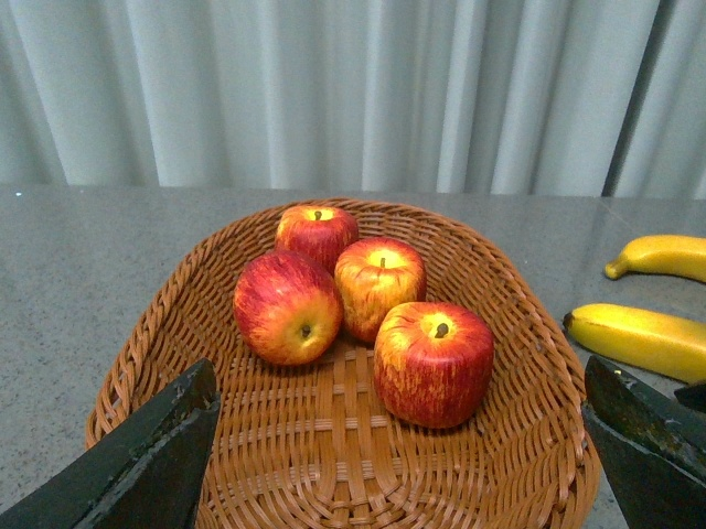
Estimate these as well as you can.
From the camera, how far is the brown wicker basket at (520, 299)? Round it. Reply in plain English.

Its depth is about 11 inches.

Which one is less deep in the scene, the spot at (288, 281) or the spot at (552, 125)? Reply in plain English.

The spot at (288, 281) sits closer.

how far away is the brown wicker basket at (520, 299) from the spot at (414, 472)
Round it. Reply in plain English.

My estimate is 5 inches.

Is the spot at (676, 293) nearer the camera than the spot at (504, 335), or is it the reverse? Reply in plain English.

The spot at (504, 335) is in front.

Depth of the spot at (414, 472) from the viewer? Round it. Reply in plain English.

Depth: 9 inches.

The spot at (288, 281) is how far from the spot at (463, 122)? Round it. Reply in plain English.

Roughly 17 inches.

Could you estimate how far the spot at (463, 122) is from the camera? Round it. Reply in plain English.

Roughly 23 inches.

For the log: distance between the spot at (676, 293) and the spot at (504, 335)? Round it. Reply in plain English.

~10 inches

